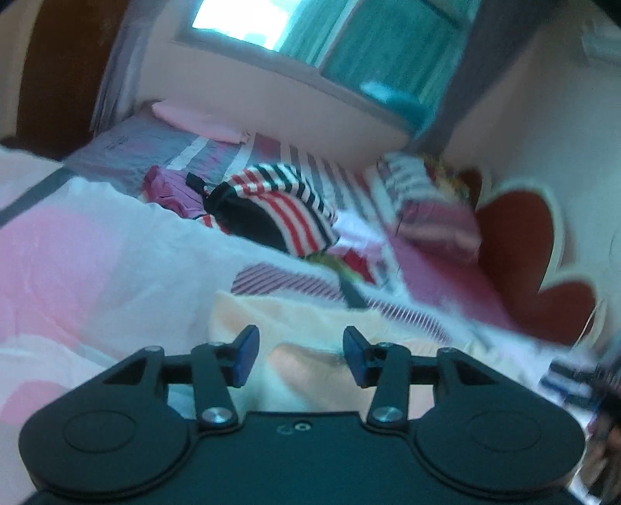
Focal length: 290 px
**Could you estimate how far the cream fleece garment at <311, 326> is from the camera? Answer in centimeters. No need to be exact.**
22

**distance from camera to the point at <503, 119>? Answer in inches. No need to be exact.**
58

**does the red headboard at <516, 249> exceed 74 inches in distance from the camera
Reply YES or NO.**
NO.

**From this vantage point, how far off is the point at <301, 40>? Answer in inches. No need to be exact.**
53

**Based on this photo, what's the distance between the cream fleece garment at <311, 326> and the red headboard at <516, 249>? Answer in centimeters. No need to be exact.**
145

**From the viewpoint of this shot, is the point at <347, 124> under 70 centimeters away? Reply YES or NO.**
NO.

